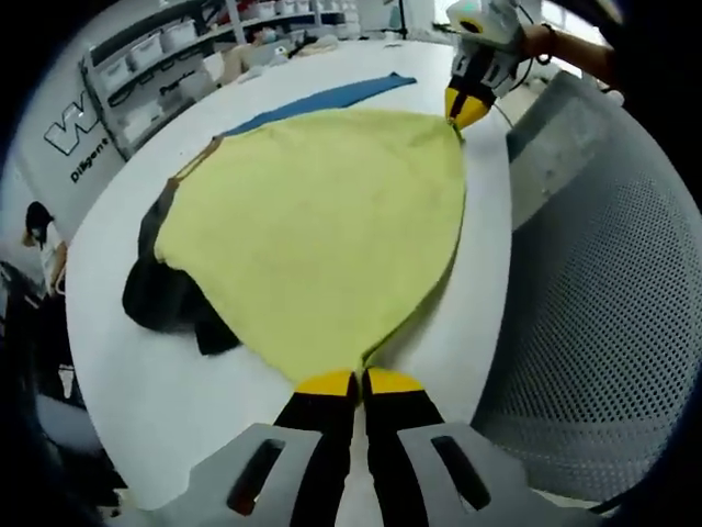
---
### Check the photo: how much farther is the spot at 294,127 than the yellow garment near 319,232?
Close to 11.5 centimeters.

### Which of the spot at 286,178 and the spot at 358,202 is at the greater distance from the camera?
That would be the spot at 286,178.

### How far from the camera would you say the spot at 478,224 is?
It's about 18.6 centimeters away.

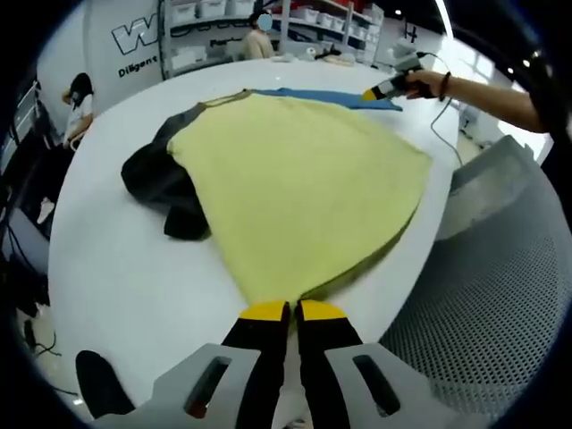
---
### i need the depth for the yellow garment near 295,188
18.6 centimeters, roughly.

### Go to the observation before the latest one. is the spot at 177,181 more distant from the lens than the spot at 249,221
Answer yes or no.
yes

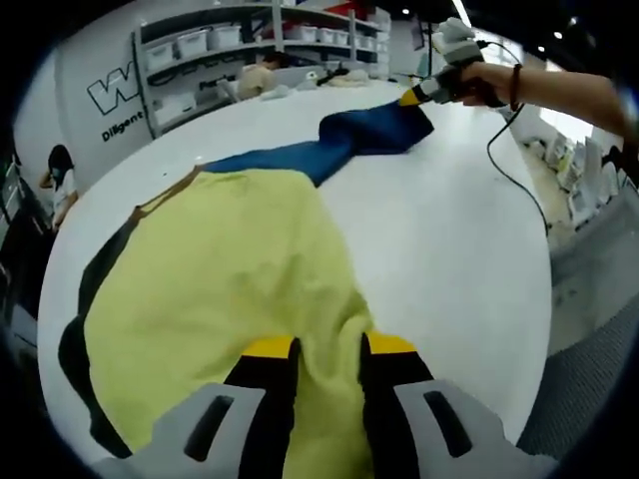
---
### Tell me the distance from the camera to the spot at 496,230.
Approximately 17.6 centimeters.

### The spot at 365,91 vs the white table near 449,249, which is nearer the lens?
It's the white table near 449,249.

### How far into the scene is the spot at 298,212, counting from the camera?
Roughly 19.6 centimeters.

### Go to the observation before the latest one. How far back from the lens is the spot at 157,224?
Somewhere near 15.7 centimeters.

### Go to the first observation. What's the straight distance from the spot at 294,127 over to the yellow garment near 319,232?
The distance is about 21.7 centimeters.

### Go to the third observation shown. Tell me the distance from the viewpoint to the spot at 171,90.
It's roughly 142.4 centimeters from the lens.

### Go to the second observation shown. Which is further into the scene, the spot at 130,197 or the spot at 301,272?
The spot at 130,197 is the farther one.

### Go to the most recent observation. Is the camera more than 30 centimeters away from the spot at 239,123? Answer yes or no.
yes

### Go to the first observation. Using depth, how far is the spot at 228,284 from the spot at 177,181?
The distance is about 27.9 centimeters.

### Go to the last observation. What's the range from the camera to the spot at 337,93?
Maybe 75.7 centimeters.

